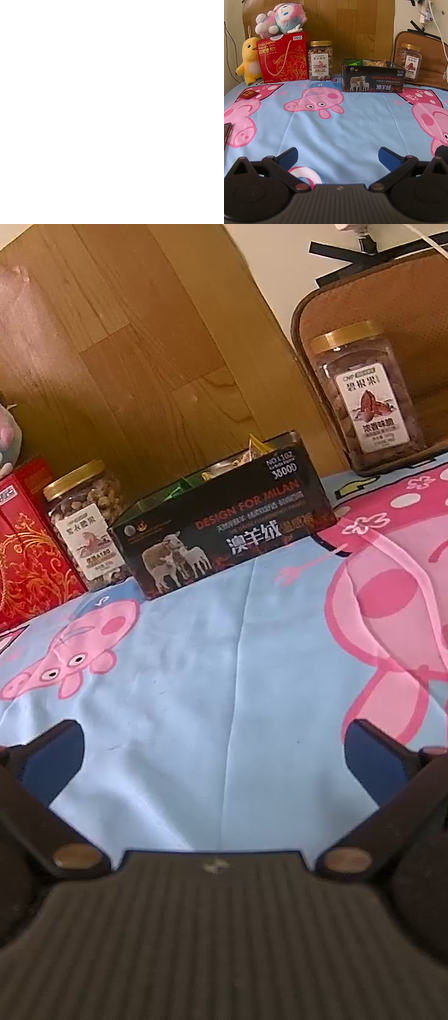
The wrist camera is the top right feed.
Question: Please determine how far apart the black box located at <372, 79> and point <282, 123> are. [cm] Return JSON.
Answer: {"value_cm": 28}

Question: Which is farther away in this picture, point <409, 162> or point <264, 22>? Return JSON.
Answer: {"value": "point <264, 22>"}

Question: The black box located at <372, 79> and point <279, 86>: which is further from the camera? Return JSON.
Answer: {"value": "point <279, 86>"}

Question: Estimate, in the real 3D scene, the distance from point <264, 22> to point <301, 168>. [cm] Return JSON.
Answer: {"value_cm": 53}

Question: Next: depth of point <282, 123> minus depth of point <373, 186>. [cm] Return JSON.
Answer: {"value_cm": 21}

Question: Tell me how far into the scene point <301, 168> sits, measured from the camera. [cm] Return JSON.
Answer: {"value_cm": 19}

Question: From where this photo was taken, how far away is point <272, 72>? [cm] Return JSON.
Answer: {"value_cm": 47}

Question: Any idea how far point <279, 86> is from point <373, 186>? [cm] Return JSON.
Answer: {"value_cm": 47}

